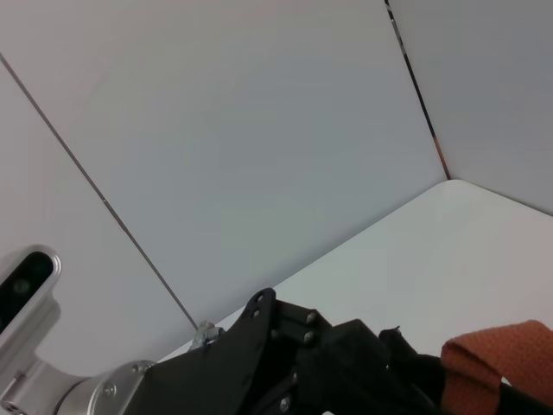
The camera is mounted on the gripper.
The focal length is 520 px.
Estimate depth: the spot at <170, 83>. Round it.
57cm

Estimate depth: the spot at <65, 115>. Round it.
55cm

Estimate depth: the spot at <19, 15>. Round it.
51cm

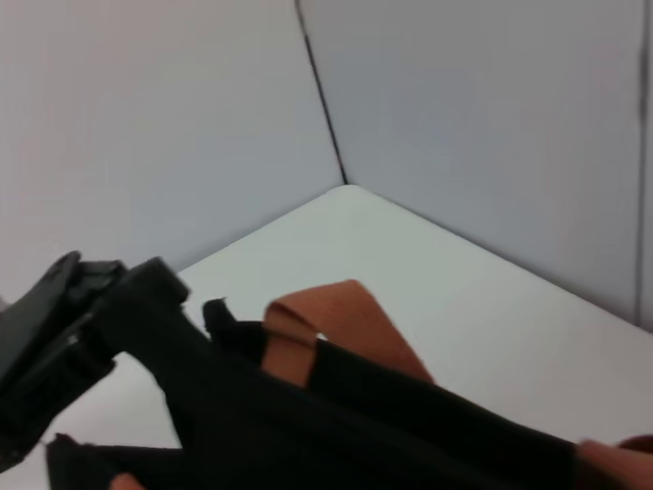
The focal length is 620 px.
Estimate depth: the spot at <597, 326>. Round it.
45cm

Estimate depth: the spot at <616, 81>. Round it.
35cm

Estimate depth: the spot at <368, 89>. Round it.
61cm

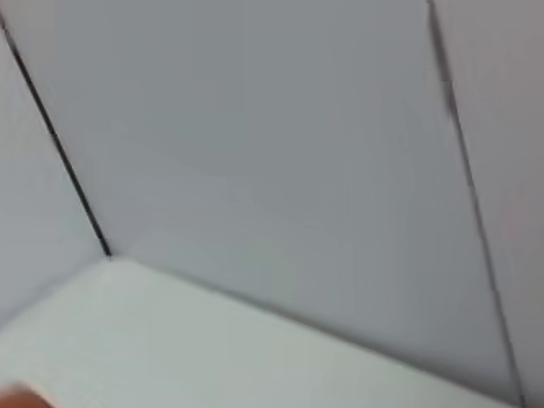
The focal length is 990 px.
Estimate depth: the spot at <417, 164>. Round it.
45cm

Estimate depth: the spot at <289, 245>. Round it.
59cm

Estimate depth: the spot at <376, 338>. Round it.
57cm

